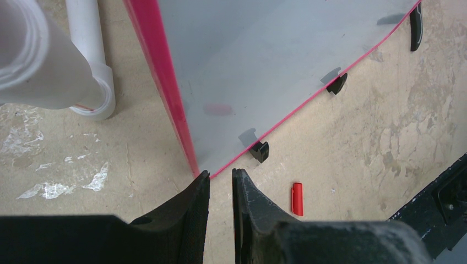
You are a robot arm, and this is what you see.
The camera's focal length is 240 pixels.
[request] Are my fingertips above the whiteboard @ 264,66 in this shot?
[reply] no
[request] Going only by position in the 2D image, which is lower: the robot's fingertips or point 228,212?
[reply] point 228,212
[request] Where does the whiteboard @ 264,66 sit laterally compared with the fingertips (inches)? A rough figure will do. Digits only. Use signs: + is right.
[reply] 1
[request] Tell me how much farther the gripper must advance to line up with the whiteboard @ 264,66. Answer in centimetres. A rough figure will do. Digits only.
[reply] 3
